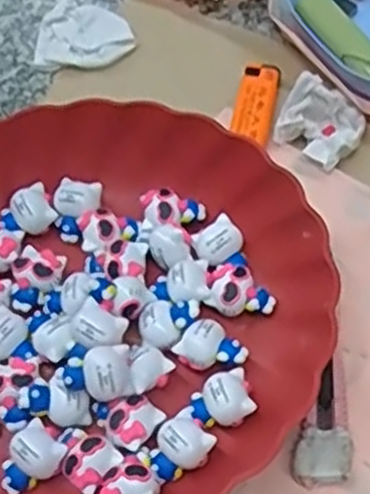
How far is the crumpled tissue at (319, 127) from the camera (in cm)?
45.8
